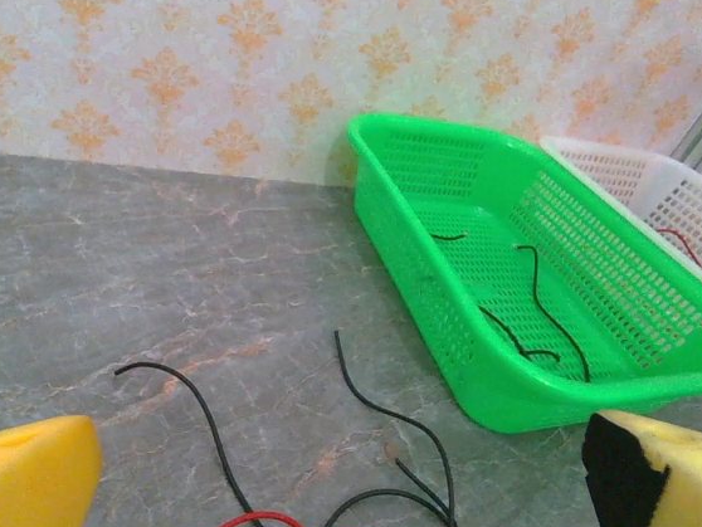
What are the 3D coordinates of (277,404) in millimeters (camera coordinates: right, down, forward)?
(-50, 96, 336)

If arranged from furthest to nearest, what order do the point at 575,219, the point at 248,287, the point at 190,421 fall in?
the point at 575,219
the point at 248,287
the point at 190,421

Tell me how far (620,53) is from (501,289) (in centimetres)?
33.4

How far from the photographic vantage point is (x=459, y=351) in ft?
1.166

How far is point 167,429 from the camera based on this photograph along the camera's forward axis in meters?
0.299

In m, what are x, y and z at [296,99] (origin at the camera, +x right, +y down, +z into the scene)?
(-0.058, -0.172, 0.516)

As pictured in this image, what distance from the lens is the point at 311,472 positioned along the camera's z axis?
305mm

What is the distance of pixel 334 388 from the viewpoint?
1.183 ft

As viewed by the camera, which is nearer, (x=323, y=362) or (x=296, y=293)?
(x=323, y=362)

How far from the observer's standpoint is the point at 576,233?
53.6 cm

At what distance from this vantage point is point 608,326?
1.611 feet

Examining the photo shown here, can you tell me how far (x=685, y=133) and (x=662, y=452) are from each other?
31.09 inches

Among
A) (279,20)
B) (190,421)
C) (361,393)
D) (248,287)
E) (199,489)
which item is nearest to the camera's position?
(199,489)

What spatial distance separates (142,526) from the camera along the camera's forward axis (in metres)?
0.254

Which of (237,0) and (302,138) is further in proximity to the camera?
(302,138)

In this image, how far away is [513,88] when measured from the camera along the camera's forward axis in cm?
58.3

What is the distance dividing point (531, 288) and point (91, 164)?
0.473 meters

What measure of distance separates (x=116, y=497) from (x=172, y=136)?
1.169 ft

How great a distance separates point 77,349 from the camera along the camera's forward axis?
1.058 ft

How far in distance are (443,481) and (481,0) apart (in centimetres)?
45.4

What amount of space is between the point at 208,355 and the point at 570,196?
41.9 cm

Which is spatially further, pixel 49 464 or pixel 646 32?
pixel 646 32

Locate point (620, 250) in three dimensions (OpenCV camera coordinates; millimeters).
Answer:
(264, -12, 491)
